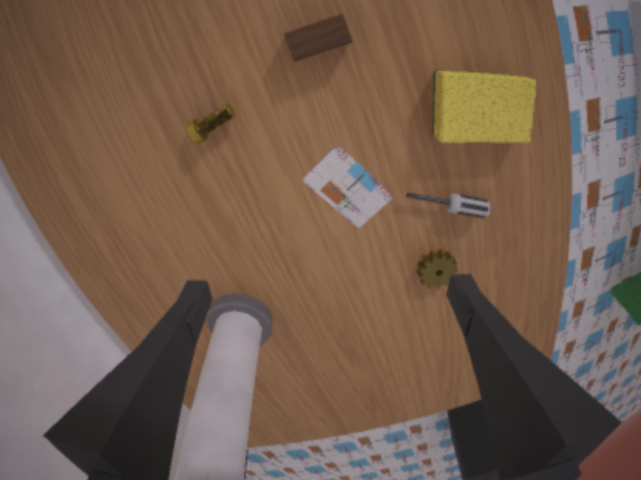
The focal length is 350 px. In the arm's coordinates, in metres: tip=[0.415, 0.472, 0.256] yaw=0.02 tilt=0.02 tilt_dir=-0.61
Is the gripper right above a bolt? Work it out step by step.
Bolt: at (209, 124)
Where the gripper would land: (321, 138)
Offset right in the image ≈ -0.107 m
Offset up in the image ≈ 0.026 m
Image right, in the arm's axes = (cos(yaw), sin(yaw)) = (cos(0.02), sin(0.02)) = (1.000, 0.020)
Image up, in the arm's axes = (-sin(yaw), cos(yaw)) = (-0.020, 1.000)
Move = offset right · image right + offset up · image up = -0.107 · (1.000, 0.020) + 0.026 · (-0.020, 1.000) = (-0.108, 0.024) m
Goal = tip + move = (0.415, 0.472) + (-0.108, 0.024) = (0.307, 0.496) m
Length of the move = √((-0.108)² + 0.024²) = 0.111 m
Lined up (within 0.02 m)? 0.111 ≥ 0.02, so no
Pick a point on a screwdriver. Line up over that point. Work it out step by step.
Screwdriver: at (459, 204)
Where the gripper would land: (321, 138)
Offset right in the image ≈ 0.148 m
Offset up in the image ≈ -0.067 m
Image right, in the arm's axes = (cos(yaw), sin(yaw)) = (cos(0.02), sin(0.02)) = (1.000, 0.020)
Image up, in the arm's axes = (-sin(yaw), cos(yaw)) = (-0.020, 1.000)
Move = offset right · image right + offset up · image up = 0.148 · (1.000, 0.020) + (-0.067) · (-0.020, 1.000) = (0.149, -0.064) m
Goal = tip + move = (0.415, 0.472) + (0.149, -0.064) = (0.564, 0.408) m
Length of the move = √(0.149² + (-0.064)²) = 0.162 m
Lined up before the move (within 0.02 m)? 0.162 ≥ 0.02, so no
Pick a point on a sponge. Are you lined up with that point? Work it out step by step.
Sponge: at (482, 107)
Where the gripper would land: (321, 138)
Offset right in the image ≈ 0.156 m
Offset up in the image ≈ 0.042 m
Image right, in the arm's axes = (cos(yaw), sin(yaw)) = (cos(0.02), sin(0.02)) = (1.000, 0.020)
Image up, in the arm's axes = (-sin(yaw), cos(yaw)) = (-0.020, 1.000)
Move = offset right · image right + offset up · image up = 0.156 · (1.000, 0.020) + 0.042 · (-0.020, 1.000) = (0.155, 0.045) m
Goal = tip + move = (0.415, 0.472) + (0.155, 0.045) = (0.570, 0.517) m
Length of the move = √(0.155² + 0.045²) = 0.161 m
Lined up (within 0.02 m)? 0.161 ≥ 0.02, so no
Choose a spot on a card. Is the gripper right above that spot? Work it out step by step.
Card: at (348, 187)
Where the gripper would land: (321, 138)
Offset right in the image ≈ 0.027 m
Offset up in the image ≈ -0.055 m
Image right, in the arm's axes = (cos(yaw), sin(yaw)) = (cos(0.02), sin(0.02)) = (1.000, 0.020)
Image up, in the arm's axes = (-sin(yaw), cos(yaw)) = (-0.020, 1.000)
Move = offset right · image right + offset up · image up = 0.027 · (1.000, 0.020) + (-0.055) · (-0.020, 1.000) = (0.028, -0.054) m
Goal = tip + move = (0.415, 0.472) + (0.028, -0.054) = (0.443, 0.418) m
Length of the move = √(0.028² + (-0.054)²) = 0.061 m
Lined up (within 0.02 m)? 0.061 ≥ 0.02, so no
